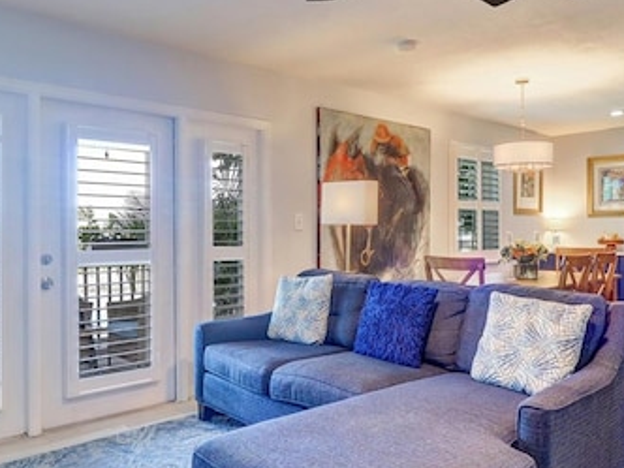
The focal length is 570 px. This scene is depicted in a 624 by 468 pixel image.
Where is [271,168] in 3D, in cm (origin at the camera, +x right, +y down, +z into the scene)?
(-31, -50, 434)

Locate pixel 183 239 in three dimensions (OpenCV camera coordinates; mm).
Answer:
(-868, 38, 3858)

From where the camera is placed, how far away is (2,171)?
3155mm

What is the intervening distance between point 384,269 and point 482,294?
2.29 m

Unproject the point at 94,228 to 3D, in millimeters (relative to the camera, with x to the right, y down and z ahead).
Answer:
(-1327, -34, 3502)

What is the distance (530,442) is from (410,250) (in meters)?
3.57

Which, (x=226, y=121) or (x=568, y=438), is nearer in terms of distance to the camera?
(x=568, y=438)

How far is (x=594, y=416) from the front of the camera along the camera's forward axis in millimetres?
2022

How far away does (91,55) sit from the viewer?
3.47 metres

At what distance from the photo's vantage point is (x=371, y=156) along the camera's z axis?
5.00 m

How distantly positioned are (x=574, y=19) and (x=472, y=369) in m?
2.19

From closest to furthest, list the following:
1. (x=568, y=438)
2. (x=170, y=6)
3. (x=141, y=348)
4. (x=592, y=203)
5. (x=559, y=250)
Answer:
(x=568, y=438)
(x=170, y=6)
(x=141, y=348)
(x=559, y=250)
(x=592, y=203)

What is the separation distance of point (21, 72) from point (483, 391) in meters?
2.93

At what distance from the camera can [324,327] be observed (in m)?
3.36

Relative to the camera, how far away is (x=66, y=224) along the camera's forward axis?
3.38 m

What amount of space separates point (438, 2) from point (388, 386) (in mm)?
2029

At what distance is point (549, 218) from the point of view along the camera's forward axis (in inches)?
289

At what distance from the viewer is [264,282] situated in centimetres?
428

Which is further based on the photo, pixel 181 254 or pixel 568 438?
pixel 181 254

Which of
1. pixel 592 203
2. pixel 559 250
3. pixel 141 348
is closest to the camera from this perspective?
pixel 141 348

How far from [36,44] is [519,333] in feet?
9.82

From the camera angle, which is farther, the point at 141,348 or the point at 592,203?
the point at 592,203

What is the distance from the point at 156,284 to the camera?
12.4 ft
